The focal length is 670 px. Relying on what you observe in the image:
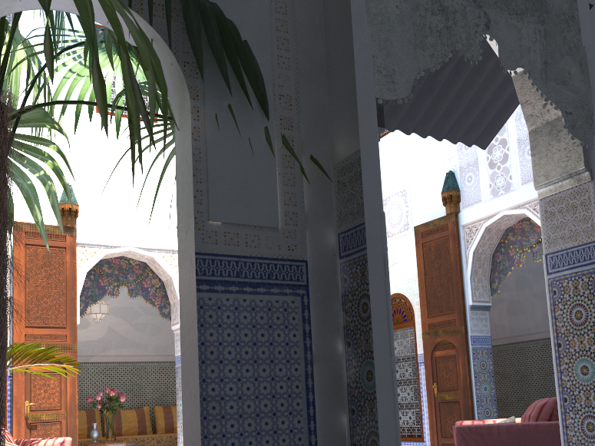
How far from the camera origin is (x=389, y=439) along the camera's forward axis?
1.99 meters

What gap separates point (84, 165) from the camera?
685 centimetres

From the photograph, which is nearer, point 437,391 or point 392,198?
point 437,391

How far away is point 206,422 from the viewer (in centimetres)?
201

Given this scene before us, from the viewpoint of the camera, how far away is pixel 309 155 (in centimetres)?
249

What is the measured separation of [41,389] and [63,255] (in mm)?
1289

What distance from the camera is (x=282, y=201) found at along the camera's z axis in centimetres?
236

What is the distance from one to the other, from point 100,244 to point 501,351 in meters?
5.52

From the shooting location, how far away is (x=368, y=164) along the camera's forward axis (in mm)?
2221

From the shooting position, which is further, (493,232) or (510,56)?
(493,232)

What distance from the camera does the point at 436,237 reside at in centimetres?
691

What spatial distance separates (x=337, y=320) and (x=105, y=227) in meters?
4.88

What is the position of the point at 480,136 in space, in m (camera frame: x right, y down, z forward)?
(1.05, -0.49, 3.96)

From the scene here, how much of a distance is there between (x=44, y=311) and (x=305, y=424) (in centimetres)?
466

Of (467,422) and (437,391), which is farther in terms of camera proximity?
(437,391)

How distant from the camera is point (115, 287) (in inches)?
273

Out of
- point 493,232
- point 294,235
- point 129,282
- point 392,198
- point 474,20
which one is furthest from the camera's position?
point 392,198

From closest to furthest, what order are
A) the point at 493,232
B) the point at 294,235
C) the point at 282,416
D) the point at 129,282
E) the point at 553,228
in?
the point at 282,416 → the point at 294,235 → the point at 553,228 → the point at 493,232 → the point at 129,282

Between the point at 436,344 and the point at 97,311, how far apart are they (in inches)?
154

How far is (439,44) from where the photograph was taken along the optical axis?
253cm

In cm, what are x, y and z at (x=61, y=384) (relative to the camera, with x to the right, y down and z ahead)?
(-219, 150, 609)

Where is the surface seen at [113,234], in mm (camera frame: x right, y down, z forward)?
(-1848, 119, 6783)

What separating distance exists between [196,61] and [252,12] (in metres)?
0.42
